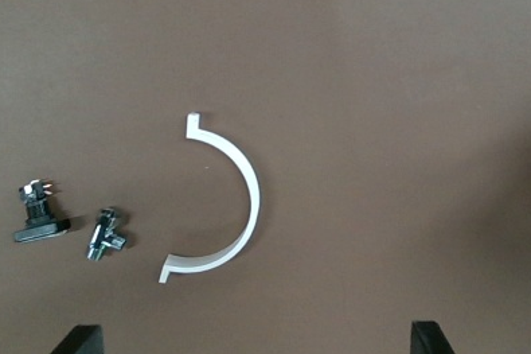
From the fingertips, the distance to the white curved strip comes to 44 cm.
